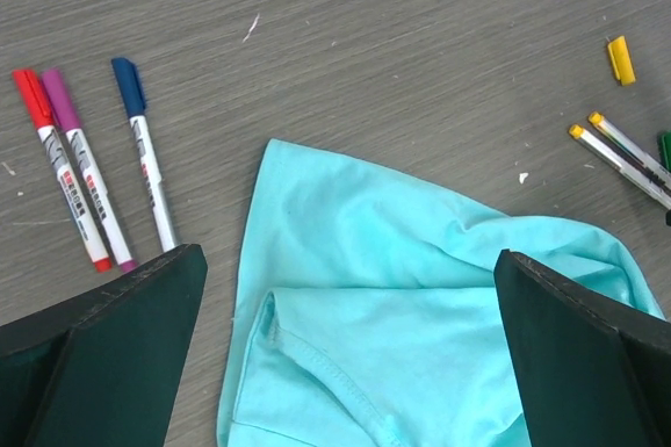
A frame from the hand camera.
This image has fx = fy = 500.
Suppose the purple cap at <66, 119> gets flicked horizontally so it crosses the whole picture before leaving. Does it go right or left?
Right
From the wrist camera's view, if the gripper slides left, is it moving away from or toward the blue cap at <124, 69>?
Toward
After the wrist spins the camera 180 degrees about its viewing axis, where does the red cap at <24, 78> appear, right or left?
Right
